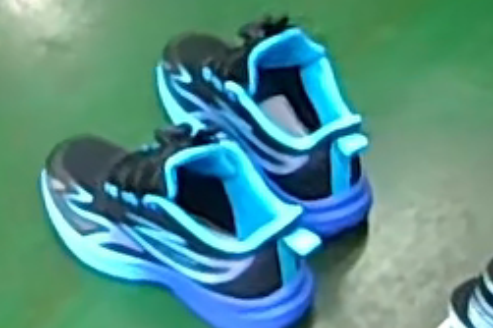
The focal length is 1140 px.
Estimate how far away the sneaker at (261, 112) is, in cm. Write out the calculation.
Edge pixels: (164, 49), (372, 208)
Real size across the view: about 21.1 cm
Size in the image = sqrt((372 - 164)^2 + (208 - 49)^2) = 262 px
Depth = focal length * real size / size in the image = 1140 * 21.1 / 262 = 91.8 cm
